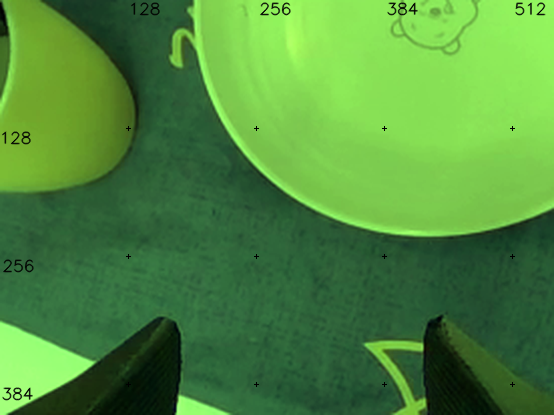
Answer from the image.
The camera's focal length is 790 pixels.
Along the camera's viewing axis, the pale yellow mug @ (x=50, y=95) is 11.5 inches out.
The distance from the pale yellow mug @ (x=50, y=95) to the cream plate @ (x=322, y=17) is 4.6 inches.
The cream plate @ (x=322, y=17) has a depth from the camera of 13.2 inches.
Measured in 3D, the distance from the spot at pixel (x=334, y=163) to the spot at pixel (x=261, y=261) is 2.0 inches.
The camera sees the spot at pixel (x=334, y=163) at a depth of 12.5 inches.
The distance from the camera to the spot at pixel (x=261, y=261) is 12.9 inches.
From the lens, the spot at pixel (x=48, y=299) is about 14.1 inches away.
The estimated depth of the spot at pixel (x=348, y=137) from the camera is 12.7 inches.
